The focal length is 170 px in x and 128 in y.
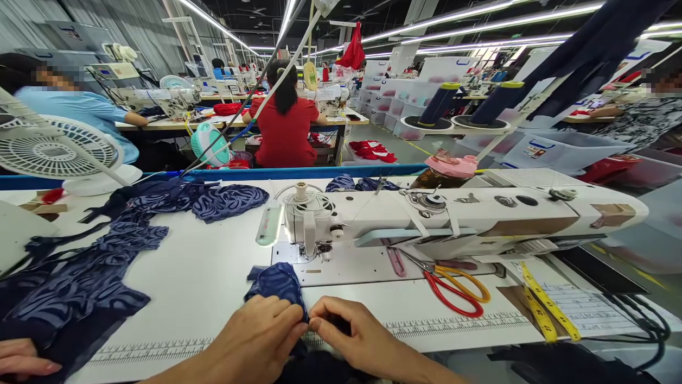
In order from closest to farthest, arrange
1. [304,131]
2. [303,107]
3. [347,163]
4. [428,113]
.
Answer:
[428,113]
[303,107]
[304,131]
[347,163]

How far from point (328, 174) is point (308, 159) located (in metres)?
0.484

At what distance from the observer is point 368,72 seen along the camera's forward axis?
11.597ft

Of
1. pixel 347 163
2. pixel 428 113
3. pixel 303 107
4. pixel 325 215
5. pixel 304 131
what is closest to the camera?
pixel 325 215

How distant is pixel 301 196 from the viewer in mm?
225

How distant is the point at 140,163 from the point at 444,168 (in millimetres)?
2529

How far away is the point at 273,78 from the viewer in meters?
0.800

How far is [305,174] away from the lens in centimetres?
72.0

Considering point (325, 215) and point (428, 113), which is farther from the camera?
point (428, 113)

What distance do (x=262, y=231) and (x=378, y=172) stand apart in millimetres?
692

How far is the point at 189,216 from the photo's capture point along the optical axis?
0.394 metres

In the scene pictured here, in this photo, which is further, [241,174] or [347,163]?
[347,163]

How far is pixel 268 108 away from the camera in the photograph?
84.1cm

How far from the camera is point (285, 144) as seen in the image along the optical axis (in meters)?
0.979

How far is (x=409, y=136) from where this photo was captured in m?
3.337

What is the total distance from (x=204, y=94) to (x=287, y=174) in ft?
8.299

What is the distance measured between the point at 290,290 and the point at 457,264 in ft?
1.195

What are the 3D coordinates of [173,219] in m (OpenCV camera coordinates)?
(-0.449, 0.099, 0.379)

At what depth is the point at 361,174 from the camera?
80.9cm

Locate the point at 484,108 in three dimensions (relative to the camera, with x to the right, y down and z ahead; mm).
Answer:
(328, -263, 480)

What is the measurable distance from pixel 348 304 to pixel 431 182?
483 mm

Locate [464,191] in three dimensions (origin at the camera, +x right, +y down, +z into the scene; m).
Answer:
(0.188, -0.002, 0.314)

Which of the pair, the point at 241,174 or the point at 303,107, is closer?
the point at 241,174
